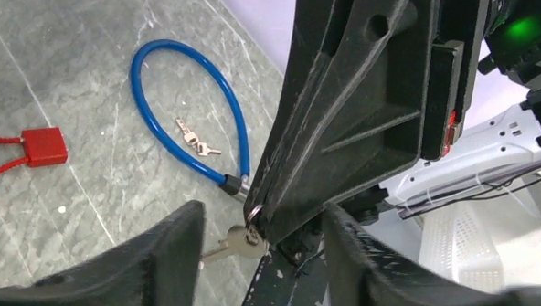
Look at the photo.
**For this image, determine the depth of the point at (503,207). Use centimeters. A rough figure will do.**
About 101 centimeters.

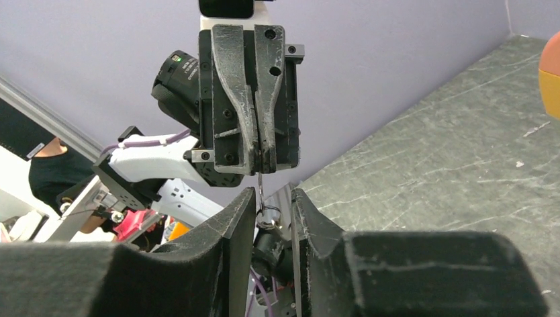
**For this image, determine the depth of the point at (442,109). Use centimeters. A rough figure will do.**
About 70 centimeters.

